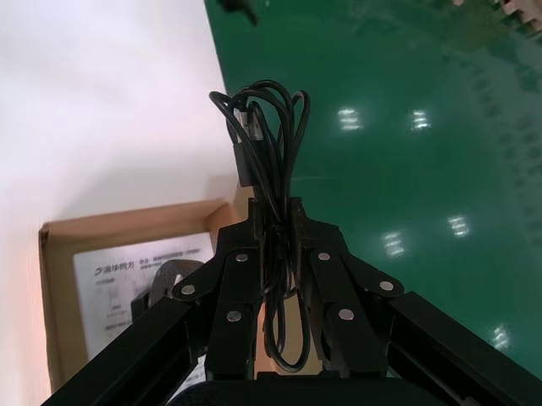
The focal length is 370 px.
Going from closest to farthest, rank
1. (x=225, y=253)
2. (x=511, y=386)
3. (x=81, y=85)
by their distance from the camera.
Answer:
(x=511, y=386), (x=225, y=253), (x=81, y=85)

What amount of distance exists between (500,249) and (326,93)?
1.180 metres

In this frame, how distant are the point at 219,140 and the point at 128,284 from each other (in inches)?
8.71

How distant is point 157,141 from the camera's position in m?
0.439

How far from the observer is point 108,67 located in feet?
1.407

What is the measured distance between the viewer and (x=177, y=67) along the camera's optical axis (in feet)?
1.595

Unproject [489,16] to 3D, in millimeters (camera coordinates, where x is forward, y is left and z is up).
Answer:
(2770, -1593, 1363)

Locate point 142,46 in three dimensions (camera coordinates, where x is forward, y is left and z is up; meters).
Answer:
(0.463, 0.164, 0.199)

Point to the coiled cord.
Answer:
(264, 127)

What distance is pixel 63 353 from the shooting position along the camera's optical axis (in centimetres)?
32.1

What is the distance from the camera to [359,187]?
5.313ft

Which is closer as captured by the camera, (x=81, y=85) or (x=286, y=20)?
(x=81, y=85)

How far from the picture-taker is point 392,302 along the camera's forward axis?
9.7 centimetres

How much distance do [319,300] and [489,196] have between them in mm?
2241

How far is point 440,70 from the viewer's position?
2216 millimetres

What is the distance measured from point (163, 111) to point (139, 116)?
0.107 feet

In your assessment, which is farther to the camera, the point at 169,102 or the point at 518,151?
the point at 518,151

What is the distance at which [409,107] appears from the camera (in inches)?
77.21
